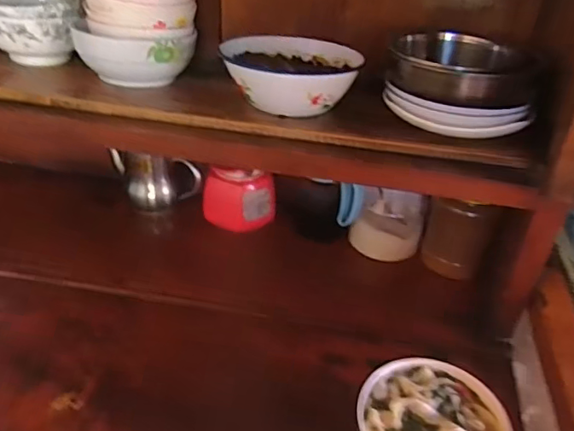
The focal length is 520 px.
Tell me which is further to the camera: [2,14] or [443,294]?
[443,294]

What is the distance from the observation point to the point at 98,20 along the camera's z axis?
0.688 m

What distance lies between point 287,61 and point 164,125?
180mm

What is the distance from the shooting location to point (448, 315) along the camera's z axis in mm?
788

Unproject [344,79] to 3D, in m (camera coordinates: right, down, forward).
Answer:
(0.072, -0.169, 0.638)

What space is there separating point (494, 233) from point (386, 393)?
32.1cm

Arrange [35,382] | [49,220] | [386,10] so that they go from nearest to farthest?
[35,382] → [386,10] → [49,220]

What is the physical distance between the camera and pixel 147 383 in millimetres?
645

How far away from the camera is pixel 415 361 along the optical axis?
0.570 metres

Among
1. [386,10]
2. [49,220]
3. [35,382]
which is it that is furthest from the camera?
[49,220]

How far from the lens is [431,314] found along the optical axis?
77.3 centimetres

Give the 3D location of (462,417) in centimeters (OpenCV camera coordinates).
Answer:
(17.9, 20.5, 52.2)

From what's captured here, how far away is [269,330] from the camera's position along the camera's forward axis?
0.712m

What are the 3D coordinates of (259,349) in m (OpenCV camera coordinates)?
(-0.034, 0.174, 0.688)

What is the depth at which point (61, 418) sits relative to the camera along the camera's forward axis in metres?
0.594

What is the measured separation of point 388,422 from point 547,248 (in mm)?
270

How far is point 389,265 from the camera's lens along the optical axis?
816mm

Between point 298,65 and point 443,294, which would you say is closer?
point 298,65

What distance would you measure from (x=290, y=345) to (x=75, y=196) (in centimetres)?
50.7

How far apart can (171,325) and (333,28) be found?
471mm

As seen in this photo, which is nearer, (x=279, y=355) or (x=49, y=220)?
(x=279, y=355)

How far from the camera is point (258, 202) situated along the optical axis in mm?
835

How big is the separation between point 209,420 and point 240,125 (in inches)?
13.64
